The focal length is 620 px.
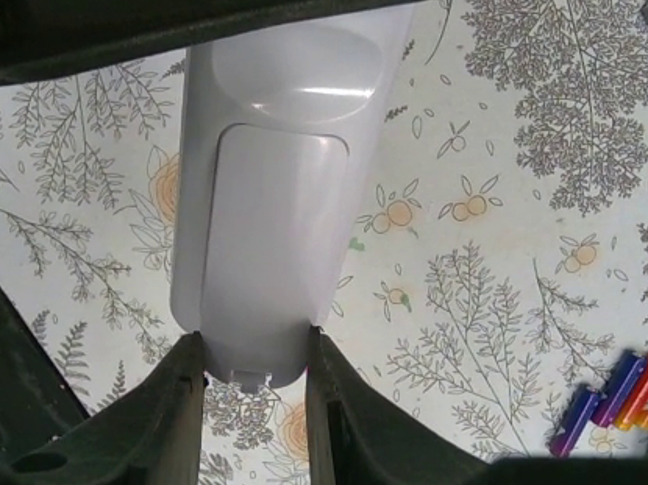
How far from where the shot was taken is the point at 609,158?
29.9 centimetres

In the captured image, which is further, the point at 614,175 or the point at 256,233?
the point at 614,175

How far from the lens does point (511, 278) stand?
0.314 m

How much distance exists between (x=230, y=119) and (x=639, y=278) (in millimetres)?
259

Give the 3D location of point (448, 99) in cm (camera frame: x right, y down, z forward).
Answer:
(5.6, -6.5, 28.6)

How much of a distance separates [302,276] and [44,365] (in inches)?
8.97

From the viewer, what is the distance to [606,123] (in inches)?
11.59

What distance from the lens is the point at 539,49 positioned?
283mm

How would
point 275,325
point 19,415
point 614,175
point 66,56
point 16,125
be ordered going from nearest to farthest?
point 66,56 → point 275,325 → point 16,125 → point 614,175 → point 19,415

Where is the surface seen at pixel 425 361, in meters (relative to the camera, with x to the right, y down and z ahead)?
(0.052, 0.062, 0.325)

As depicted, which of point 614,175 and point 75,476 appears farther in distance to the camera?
point 614,175

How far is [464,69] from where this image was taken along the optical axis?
0.928ft

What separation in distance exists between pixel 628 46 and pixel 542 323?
13.5cm

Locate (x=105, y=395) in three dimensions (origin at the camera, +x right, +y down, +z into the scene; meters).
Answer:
(-0.118, 0.083, 0.319)

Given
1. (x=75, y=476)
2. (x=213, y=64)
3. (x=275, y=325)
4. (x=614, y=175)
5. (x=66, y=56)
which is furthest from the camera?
(x=614, y=175)

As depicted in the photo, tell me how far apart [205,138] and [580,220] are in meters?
0.227

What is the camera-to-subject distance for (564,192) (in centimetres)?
30.3

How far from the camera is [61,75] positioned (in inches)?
3.73

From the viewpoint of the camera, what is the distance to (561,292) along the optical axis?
0.318 metres

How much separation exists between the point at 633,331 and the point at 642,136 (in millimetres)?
100

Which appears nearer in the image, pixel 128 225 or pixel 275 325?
pixel 275 325

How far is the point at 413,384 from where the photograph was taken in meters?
0.329

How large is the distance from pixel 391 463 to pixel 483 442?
293 millimetres
